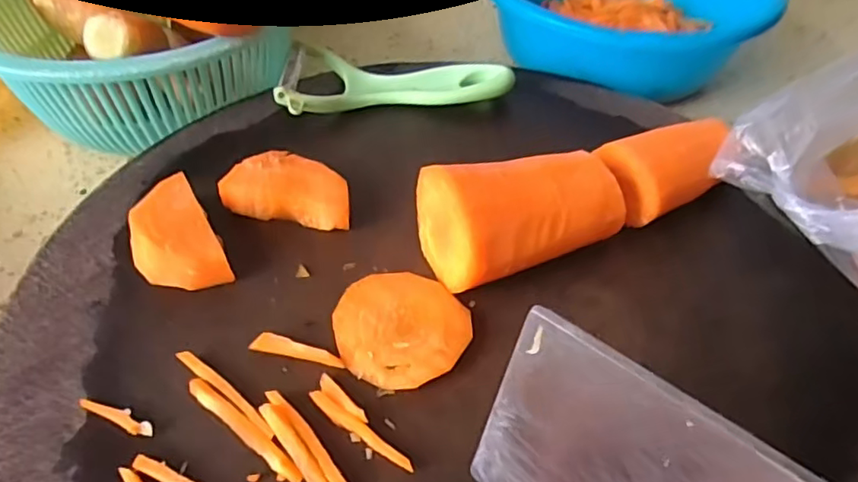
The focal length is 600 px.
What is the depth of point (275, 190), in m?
0.252
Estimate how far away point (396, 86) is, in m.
0.313
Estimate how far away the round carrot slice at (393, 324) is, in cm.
21.8
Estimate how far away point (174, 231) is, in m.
0.228
